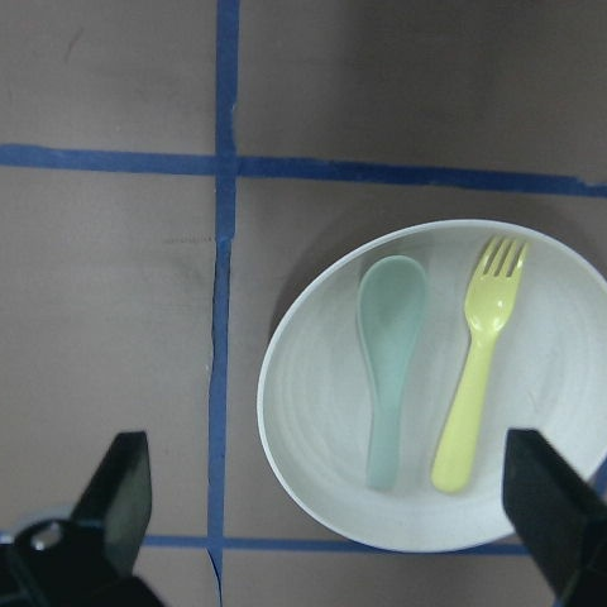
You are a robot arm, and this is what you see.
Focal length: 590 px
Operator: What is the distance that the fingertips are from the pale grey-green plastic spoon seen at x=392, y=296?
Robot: Something like 16.6 cm.
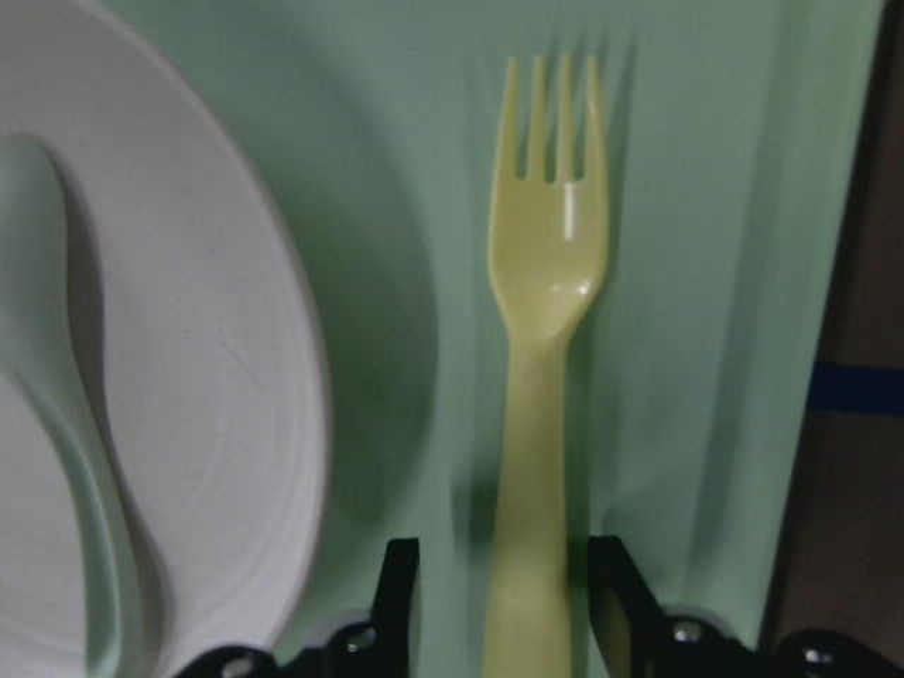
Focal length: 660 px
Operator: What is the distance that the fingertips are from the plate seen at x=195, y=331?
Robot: Something like 9.9 cm.
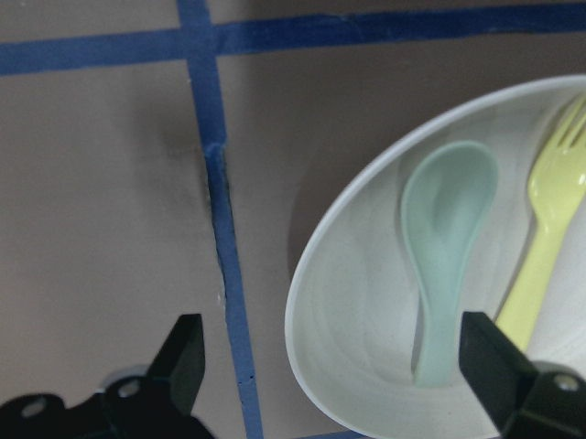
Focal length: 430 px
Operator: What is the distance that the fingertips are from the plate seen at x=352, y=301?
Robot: Something like 5.2 cm.
